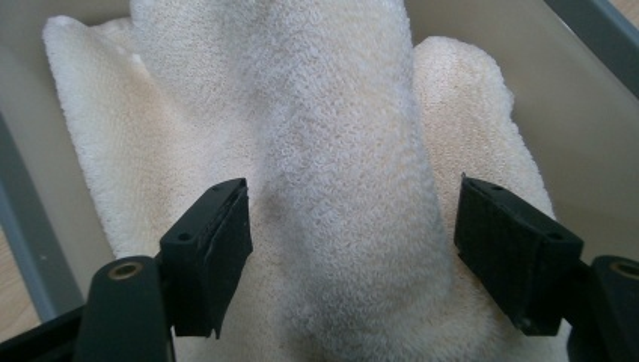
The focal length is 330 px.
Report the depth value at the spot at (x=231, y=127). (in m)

Around 0.133 m

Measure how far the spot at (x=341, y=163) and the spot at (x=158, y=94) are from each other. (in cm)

Around 11.3 cm

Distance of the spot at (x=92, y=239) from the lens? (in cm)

Around 11.0 cm

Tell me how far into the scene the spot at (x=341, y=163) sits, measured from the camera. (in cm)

Around 8.3 cm

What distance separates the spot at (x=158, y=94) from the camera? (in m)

Around 0.153 m

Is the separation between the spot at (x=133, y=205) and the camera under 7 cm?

No

